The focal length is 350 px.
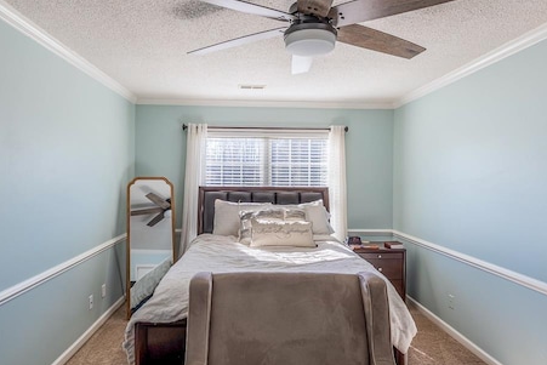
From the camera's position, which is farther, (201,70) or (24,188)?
(201,70)

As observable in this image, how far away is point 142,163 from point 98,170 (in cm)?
104

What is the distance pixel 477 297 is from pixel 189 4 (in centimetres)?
302

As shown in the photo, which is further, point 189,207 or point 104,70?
point 189,207

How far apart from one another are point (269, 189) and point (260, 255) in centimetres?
146

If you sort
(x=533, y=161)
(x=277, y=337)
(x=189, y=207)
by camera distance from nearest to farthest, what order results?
(x=277, y=337) < (x=533, y=161) < (x=189, y=207)

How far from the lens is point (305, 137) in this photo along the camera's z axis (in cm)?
455

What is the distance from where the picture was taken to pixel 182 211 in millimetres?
4378

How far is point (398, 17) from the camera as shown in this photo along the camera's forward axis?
2.18 meters

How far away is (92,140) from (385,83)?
9.60ft

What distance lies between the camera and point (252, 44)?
2.59 metres

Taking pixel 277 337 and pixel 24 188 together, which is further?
pixel 24 188

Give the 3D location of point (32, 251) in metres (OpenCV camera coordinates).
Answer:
(-1.59, 0.45, 2.29)

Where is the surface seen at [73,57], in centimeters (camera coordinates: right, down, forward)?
(-161, -100, 279)

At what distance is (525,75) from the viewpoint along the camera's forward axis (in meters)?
2.46

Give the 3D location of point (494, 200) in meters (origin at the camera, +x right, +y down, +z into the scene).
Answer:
(1.69, 0.14, 2.74)

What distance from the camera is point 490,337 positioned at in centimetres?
274

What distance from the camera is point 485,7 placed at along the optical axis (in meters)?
2.06

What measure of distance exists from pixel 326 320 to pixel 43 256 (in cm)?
200

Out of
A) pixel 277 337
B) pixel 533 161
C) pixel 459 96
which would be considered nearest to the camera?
pixel 277 337

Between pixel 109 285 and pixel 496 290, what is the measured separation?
3516 millimetres

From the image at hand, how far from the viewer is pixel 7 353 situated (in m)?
2.04

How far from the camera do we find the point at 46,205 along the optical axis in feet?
8.08
